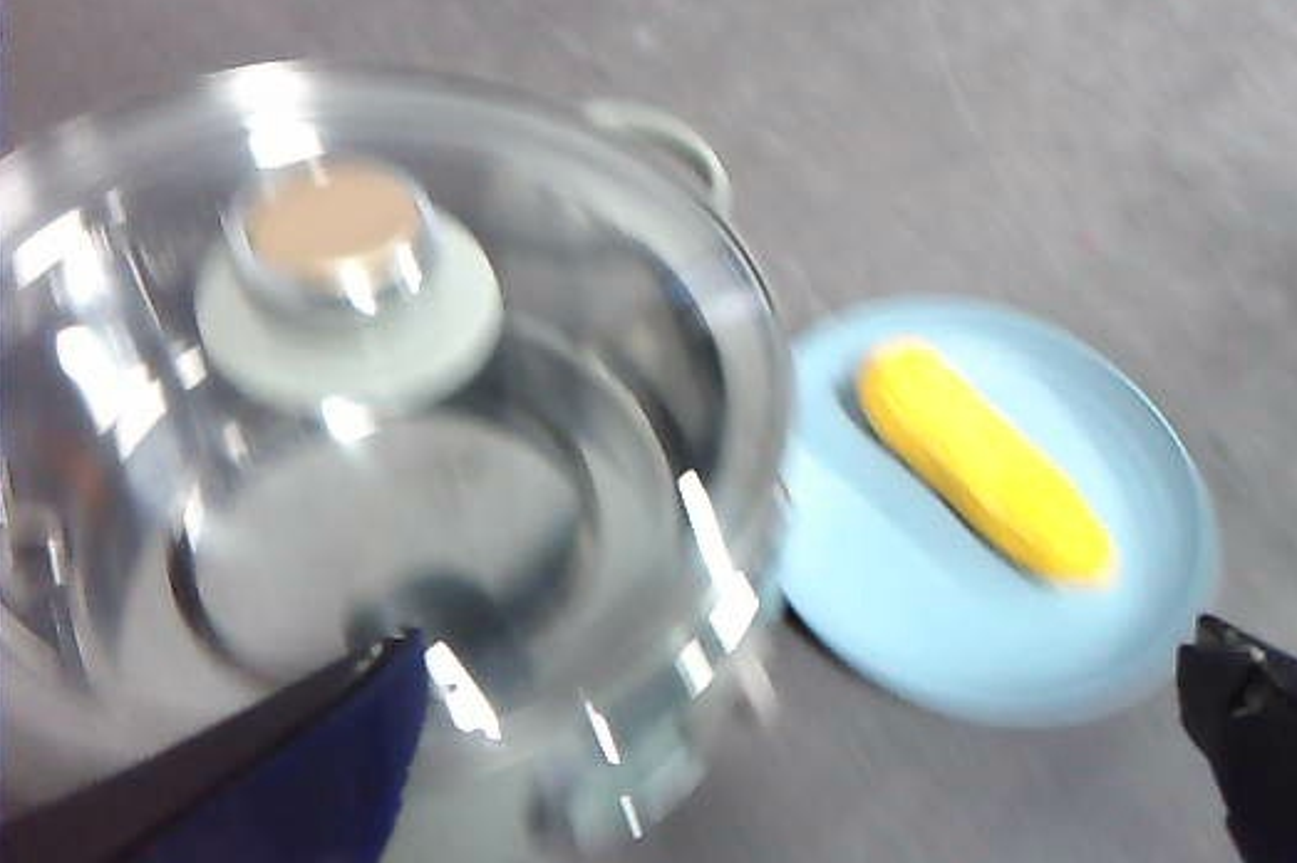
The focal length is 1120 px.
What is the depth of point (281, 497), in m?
0.39
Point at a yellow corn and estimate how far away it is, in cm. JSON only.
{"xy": [1020, 502], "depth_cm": 46.0}
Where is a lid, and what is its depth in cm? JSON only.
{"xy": [380, 353], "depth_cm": 28.4}
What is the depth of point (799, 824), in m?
0.40
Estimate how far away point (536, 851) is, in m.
0.09
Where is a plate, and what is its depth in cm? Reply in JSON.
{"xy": [849, 539], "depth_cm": 46.2}
